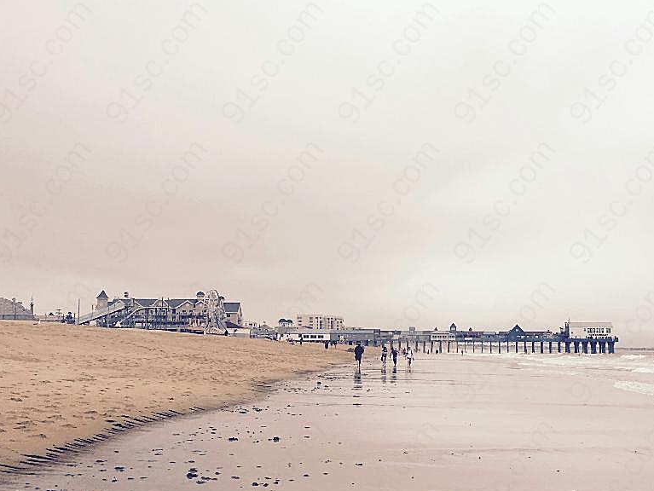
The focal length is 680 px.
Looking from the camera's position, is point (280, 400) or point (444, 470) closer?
point (444, 470)

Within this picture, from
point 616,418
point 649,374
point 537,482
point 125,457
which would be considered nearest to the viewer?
point 537,482

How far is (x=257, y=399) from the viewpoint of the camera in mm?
27087

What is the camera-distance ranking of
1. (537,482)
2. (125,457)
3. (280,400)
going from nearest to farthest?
(537,482) < (125,457) < (280,400)

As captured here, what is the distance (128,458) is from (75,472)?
5.02 feet

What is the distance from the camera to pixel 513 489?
10.2 metres

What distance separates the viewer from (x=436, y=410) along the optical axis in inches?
877

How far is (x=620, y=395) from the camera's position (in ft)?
95.2

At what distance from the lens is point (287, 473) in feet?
37.7

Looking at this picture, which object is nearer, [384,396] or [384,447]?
[384,447]

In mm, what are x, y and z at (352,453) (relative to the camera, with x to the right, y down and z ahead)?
(539, 4194, 13682)

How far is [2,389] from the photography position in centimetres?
1859

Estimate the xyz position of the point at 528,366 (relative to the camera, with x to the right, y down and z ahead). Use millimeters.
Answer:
(19757, 11999, 64875)

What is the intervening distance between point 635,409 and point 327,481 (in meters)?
16.3

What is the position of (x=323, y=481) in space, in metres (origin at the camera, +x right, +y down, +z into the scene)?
(-0.03, 3.76, 10.85)

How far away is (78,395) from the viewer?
19.7 m

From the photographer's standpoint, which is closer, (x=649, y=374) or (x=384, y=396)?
(x=384, y=396)

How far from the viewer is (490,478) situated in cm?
1107

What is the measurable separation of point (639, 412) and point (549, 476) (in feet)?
42.2

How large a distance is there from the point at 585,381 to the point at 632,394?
1103cm

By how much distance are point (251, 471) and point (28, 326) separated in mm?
39633

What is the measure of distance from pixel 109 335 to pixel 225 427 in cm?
3927

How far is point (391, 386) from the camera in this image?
34.7 meters
